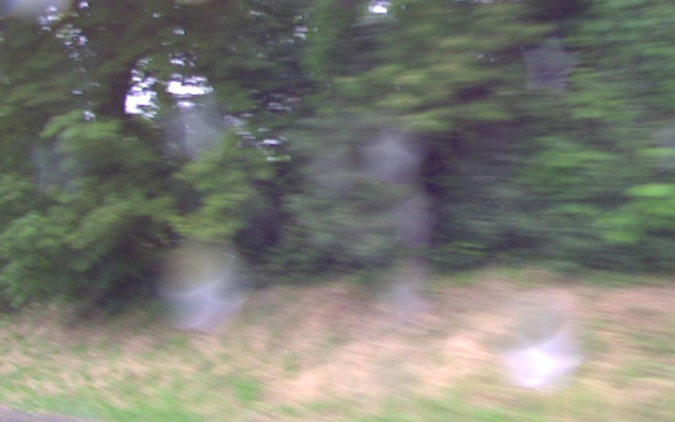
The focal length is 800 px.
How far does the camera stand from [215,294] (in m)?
12.8

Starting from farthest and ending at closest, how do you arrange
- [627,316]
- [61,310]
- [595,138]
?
[61,310] > [595,138] > [627,316]

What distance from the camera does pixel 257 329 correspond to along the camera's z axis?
11.1 m

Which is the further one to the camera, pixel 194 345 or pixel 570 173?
pixel 194 345

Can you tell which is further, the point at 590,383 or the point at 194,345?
the point at 194,345

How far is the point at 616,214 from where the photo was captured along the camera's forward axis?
7.84 meters

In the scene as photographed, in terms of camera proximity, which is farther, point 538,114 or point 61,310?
point 61,310

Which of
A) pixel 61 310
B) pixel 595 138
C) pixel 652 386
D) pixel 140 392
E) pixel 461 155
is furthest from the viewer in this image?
pixel 61 310

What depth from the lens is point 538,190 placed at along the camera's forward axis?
8.49 m

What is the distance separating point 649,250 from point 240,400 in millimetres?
4748

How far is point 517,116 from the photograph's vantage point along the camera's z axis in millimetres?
8831

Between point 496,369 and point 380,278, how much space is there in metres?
3.21

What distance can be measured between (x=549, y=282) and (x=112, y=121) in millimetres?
6370

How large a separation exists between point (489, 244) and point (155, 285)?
6.84 m

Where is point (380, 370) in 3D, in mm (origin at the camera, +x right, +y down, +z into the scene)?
(468, 1653, 8388)

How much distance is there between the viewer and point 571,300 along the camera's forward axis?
7958 millimetres

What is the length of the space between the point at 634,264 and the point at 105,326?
9.70 metres

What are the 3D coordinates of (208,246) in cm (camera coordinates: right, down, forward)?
(-198, 55, 1260)

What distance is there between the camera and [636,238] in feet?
24.6

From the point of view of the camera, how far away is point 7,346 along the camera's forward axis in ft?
50.9

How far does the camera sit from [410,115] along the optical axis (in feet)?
26.7

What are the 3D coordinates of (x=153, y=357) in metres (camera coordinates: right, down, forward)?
(-2.68, 2.11, 11.80)

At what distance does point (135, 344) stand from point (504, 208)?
264 inches
